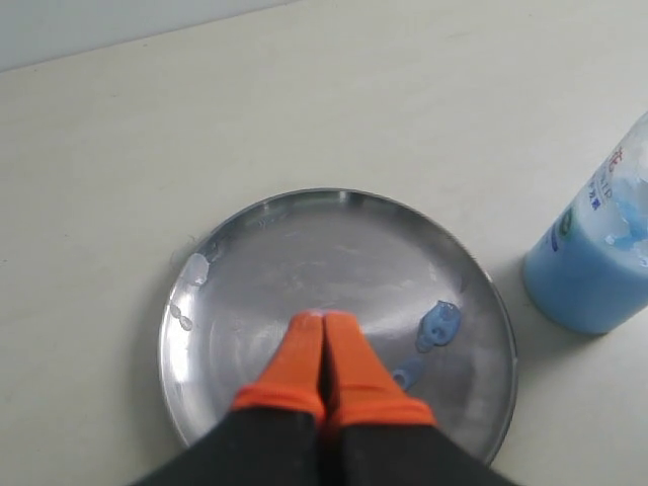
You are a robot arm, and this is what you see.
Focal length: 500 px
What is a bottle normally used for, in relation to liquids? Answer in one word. Storing
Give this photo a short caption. Gripper above a soapy metal plate
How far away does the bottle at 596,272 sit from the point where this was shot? around 33 centimeters
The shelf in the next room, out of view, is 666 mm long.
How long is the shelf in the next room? 666 mm
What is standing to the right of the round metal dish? A bottle holding blue liquid is standing to the right of the dish.
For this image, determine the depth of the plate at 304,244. around 42 centimeters
